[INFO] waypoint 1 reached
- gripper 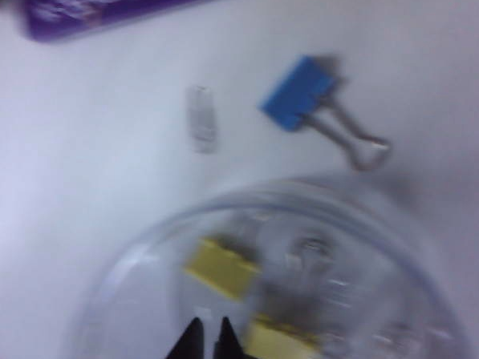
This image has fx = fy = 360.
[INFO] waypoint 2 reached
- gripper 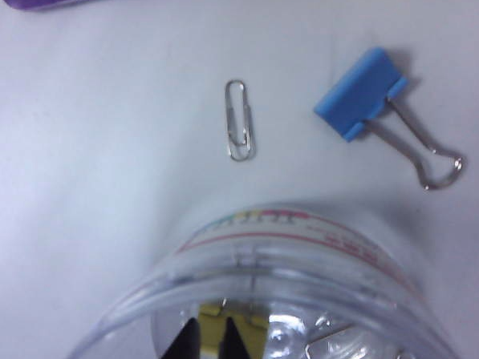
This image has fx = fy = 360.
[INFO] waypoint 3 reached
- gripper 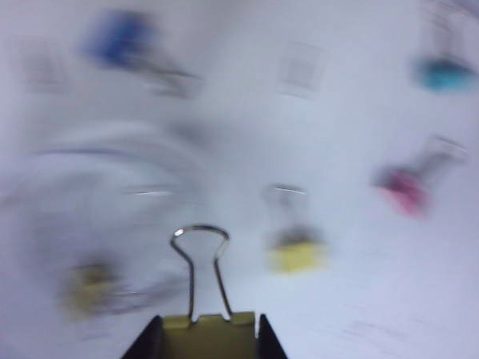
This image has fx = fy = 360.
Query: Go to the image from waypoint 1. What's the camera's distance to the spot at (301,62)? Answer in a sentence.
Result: The range from the camera to the spot at (301,62) is 13.5 centimeters.
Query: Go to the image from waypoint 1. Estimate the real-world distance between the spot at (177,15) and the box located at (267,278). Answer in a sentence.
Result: Going straight from the spot at (177,15) to the box located at (267,278) covers 11.7 centimeters.
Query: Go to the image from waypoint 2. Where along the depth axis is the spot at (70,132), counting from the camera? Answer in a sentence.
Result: The spot at (70,132) is at a depth of 13.9 centimeters.
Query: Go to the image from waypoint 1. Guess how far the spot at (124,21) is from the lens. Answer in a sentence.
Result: The estimated depth of the spot at (124,21) from the camera is 16.1 centimeters.
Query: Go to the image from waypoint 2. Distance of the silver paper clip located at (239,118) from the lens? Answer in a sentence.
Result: Measured from the camera, the silver paper clip located at (239,118) is 12.7 centimeters away.
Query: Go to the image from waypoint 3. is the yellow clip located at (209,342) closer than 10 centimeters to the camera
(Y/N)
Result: Y
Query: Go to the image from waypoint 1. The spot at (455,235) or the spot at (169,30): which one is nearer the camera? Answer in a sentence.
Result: For the spot at (455,235) versus the spot at (169,30), closer to the camera is the spot at (455,235).
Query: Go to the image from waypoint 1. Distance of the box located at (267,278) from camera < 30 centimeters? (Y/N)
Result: Y
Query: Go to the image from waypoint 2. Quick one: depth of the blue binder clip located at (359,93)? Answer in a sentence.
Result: The range from the camera to the blue binder clip located at (359,93) is 11.2 centimeters.
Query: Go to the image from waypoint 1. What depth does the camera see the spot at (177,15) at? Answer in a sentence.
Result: Relative to the camera, the spot at (177,15) sits at a depth of 15.5 centimeters.
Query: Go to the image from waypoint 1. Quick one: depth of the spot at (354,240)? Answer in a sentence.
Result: The spot at (354,240) lies at roughly 14.1 centimeters from the camera.
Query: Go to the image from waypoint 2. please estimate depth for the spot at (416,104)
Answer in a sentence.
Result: The z-distance from the camera to the spot at (416,104) is 11.6 centimeters.
